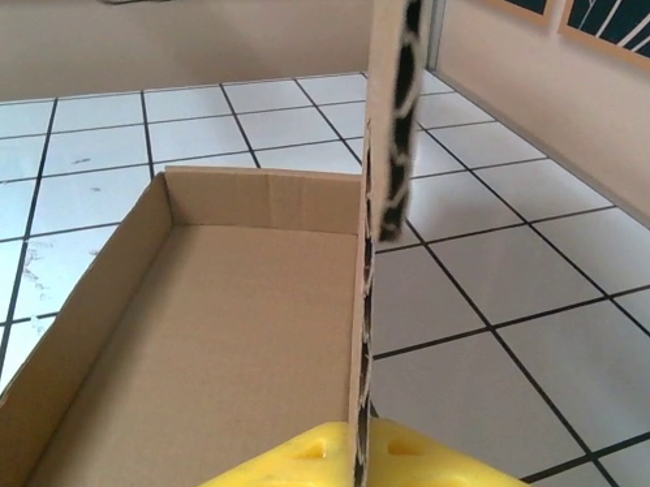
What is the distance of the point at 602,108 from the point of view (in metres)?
0.514

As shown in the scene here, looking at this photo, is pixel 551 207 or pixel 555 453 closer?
pixel 555 453

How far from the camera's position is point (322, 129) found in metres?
0.586

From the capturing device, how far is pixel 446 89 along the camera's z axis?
0.697m

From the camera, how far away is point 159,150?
539mm

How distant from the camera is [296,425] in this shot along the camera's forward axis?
10.68 inches

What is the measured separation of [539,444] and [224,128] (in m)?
0.456

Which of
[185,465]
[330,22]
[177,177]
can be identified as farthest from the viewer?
[330,22]

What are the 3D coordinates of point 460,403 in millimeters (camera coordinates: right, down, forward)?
(78, 92, 289)

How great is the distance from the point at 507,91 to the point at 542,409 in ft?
1.571

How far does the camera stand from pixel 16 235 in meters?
0.414

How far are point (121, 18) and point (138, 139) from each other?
0.721 feet

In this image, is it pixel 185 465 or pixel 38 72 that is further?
pixel 38 72

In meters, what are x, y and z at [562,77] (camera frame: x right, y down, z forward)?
(0.261, -0.183, 0.561)

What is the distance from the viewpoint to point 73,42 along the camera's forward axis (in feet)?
2.189

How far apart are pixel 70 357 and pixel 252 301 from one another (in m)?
0.113

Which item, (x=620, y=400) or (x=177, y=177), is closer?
(x=620, y=400)

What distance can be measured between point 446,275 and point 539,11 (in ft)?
1.256

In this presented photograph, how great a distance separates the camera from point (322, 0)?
741 mm

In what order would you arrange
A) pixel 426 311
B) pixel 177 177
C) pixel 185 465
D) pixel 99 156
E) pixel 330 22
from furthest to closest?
pixel 330 22 > pixel 99 156 > pixel 177 177 > pixel 426 311 > pixel 185 465

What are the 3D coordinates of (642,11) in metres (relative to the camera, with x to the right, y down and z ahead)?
(0.287, -0.210, 0.458)

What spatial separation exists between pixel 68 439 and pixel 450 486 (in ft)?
0.829

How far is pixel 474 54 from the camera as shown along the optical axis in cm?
71.1
